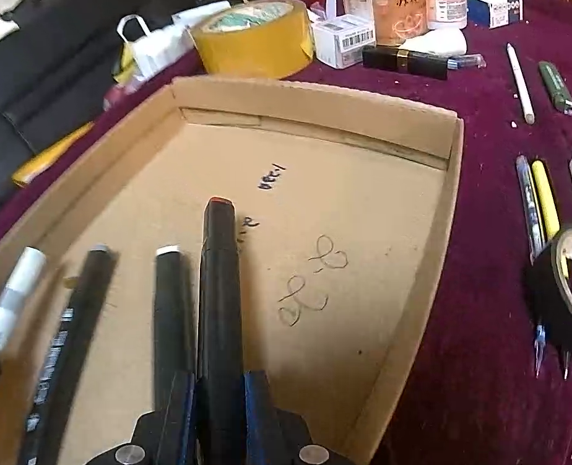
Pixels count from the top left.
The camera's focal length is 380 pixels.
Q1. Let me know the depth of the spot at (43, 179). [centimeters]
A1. roughly 28.9 cm

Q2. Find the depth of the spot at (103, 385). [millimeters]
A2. roughly 147 mm

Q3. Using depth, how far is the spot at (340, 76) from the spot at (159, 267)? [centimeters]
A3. roughly 22.7 cm

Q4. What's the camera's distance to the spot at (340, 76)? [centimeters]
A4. roughly 30.3 cm

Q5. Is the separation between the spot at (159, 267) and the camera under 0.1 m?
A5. no

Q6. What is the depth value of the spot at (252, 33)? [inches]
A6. roughly 11.3 in

